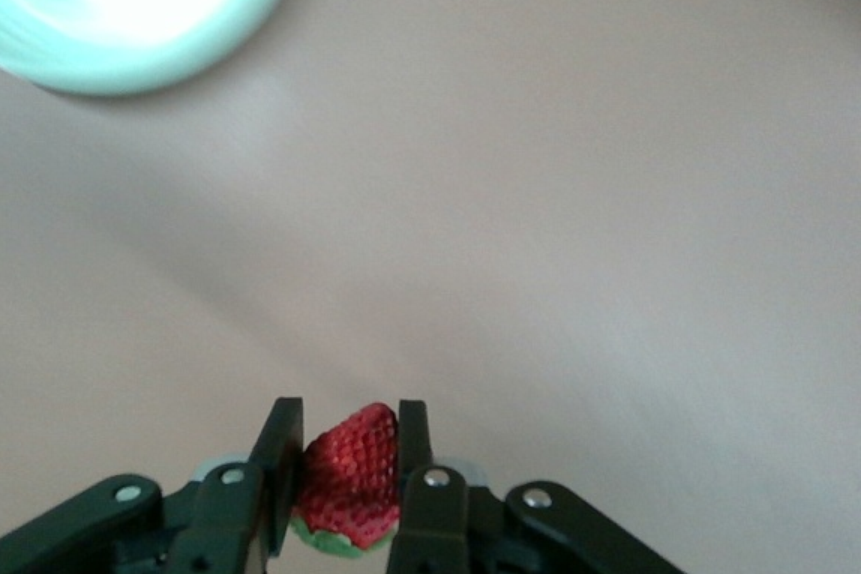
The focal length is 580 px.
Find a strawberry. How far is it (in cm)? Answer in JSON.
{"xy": [347, 472], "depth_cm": 14.1}
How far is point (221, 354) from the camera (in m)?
0.30
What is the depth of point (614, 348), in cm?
29.8
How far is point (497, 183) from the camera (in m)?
0.29
